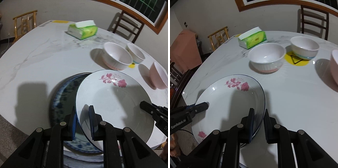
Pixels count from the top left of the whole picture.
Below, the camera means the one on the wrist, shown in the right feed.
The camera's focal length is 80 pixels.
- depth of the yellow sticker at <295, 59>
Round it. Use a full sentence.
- The yellow sticker at <295, 59> has a depth from the camera of 26 centimetres.
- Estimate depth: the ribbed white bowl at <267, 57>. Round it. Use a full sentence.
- The estimated depth of the ribbed white bowl at <267, 57> from the camera is 28 centimetres.
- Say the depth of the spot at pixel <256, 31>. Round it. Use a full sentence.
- The camera sees the spot at pixel <256, 31> at a depth of 36 centimetres.
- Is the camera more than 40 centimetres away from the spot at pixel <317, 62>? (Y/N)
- N
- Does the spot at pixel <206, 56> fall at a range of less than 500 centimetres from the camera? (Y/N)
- Y
